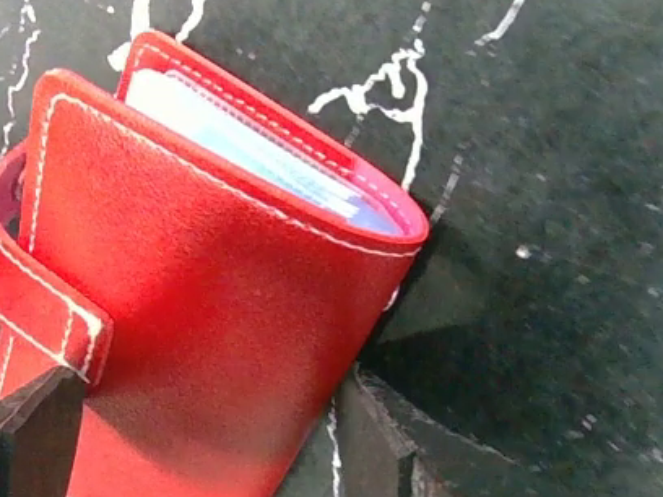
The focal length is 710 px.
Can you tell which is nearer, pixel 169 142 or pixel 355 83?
pixel 169 142

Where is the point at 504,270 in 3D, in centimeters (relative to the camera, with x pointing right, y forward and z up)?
(3.0, 13.1, -0.4)

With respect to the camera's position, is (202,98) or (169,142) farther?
(202,98)

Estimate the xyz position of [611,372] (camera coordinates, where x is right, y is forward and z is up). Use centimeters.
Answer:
(4.7, 12.6, -2.2)

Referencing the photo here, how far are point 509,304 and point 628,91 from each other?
4.0 centimetres

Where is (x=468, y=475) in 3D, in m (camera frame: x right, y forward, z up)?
(0.016, 0.086, -0.027)

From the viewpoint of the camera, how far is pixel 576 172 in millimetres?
121

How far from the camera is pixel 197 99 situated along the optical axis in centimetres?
13.7

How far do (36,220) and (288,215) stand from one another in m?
0.051

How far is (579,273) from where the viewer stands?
0.408 feet

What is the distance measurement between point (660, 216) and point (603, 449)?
0.140 feet

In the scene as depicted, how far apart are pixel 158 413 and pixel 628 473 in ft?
0.294

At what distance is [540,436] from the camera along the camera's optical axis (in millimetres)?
135

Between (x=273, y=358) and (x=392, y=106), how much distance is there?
0.051 metres

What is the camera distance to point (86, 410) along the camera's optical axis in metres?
0.149

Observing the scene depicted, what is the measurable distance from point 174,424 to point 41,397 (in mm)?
35

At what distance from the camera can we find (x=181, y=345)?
0.436 feet

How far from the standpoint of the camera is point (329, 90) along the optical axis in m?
0.138

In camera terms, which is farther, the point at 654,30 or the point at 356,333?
the point at 356,333

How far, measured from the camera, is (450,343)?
13.9cm

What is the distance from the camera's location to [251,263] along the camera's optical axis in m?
0.121
